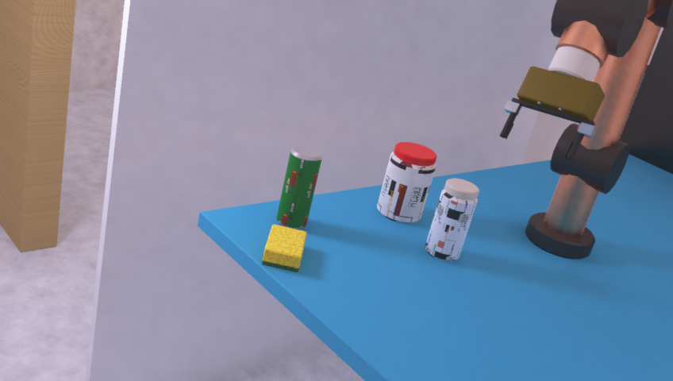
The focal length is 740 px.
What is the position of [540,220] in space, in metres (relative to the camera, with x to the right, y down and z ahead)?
(0.394, 0.058, 1.441)

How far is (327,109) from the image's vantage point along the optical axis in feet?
5.767

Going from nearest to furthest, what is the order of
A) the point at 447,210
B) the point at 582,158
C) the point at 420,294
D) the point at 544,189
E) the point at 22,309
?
1. the point at 420,294
2. the point at 447,210
3. the point at 582,158
4. the point at 544,189
5. the point at 22,309

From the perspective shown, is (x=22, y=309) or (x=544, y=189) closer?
(x=544, y=189)

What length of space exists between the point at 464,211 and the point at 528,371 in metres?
0.298

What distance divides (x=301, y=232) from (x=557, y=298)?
44.2 centimetres

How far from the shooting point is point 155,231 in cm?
159.1

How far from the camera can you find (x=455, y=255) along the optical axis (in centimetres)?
126.9

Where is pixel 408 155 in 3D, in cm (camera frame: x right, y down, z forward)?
(12.8, -6.1, 132.2)

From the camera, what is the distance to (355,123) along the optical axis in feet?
6.039

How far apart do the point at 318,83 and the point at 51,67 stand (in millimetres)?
836

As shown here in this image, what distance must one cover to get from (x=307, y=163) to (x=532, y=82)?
14.60 inches

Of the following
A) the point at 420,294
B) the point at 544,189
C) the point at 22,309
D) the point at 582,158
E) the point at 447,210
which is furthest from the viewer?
the point at 22,309

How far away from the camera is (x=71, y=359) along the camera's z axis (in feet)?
6.185

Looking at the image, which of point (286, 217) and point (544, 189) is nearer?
point (286, 217)

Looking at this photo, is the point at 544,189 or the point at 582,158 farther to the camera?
the point at 544,189

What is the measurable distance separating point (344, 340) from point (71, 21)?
4.719 feet

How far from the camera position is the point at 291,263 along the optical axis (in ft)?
3.687

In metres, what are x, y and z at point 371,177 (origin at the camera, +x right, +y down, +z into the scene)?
(0.092, -0.035, 1.974)

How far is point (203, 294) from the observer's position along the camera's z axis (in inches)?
69.66

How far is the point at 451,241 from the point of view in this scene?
1.250 metres

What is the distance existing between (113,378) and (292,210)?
0.751 m

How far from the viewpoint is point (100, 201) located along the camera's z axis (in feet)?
8.737
